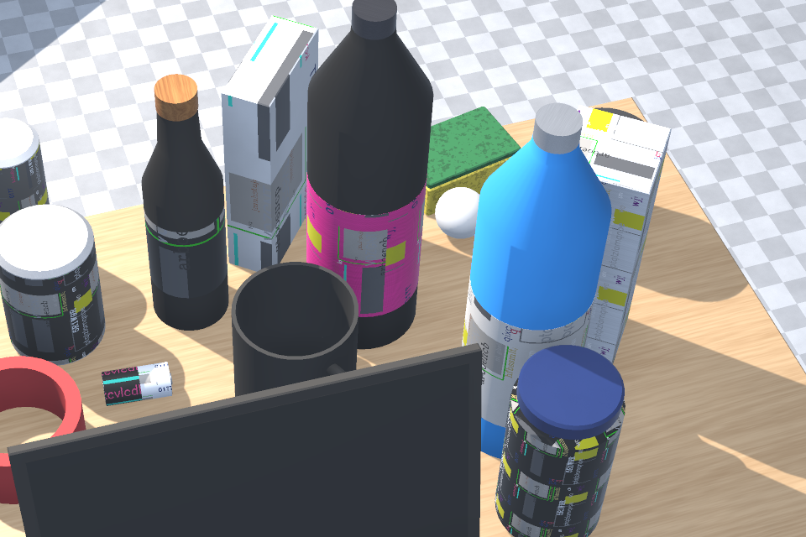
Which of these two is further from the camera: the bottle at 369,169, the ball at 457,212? The ball is deeper.
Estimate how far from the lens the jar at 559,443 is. 44.4 inches from the camera.
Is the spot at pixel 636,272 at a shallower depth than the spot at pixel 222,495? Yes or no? No
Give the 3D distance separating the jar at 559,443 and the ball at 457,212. I'd say 12.3 inches.
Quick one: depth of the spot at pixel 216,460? Estimated at 42.6 inches.
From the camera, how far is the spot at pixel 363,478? Estimated at 44.6 inches.
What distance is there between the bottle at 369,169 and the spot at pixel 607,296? Estimated: 8.2 inches.
